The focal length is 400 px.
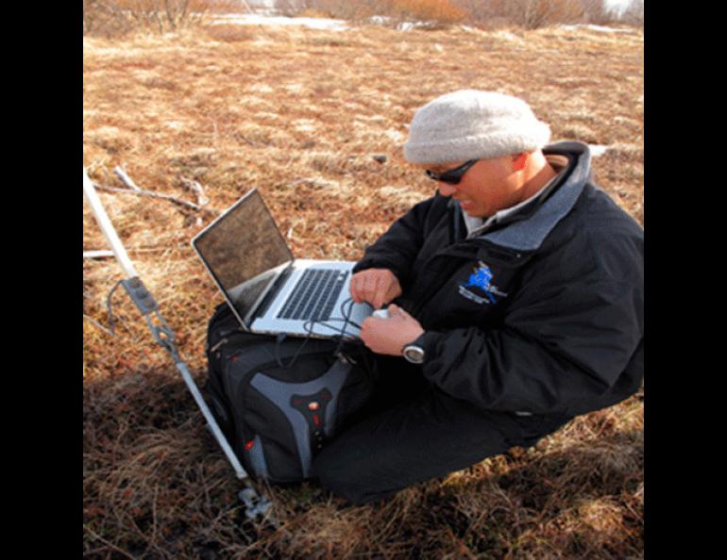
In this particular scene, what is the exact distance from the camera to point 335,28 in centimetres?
2053

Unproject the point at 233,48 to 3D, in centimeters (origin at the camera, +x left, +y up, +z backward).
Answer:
(429, 765, -1329)

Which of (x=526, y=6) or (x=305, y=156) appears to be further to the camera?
(x=526, y=6)

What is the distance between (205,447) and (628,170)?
6.40 meters

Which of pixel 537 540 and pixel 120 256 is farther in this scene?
pixel 120 256

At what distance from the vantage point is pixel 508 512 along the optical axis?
5.93 feet

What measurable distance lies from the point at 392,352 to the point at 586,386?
25.0 inches

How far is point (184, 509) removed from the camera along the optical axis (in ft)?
5.81

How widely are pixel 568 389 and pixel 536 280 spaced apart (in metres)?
0.35

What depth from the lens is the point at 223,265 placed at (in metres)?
1.77

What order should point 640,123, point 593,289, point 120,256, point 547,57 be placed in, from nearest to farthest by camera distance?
point 593,289 → point 120,256 → point 640,123 → point 547,57

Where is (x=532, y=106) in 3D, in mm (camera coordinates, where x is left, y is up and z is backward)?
(-3668, 3770, -8711)

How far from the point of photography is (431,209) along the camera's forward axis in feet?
6.58

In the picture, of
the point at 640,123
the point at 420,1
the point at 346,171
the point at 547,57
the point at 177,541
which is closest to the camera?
the point at 177,541

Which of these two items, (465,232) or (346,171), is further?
(346,171)

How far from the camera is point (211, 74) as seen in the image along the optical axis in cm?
958

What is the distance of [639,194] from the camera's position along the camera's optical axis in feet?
16.7

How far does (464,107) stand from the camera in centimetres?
127

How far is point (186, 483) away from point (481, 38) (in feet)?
74.2

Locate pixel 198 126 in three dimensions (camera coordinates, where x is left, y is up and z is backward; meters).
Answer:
(2.62, 2.44, -6.39)

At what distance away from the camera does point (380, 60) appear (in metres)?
13.1

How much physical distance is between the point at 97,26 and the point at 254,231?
17816mm

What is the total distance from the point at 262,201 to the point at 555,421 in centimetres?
175
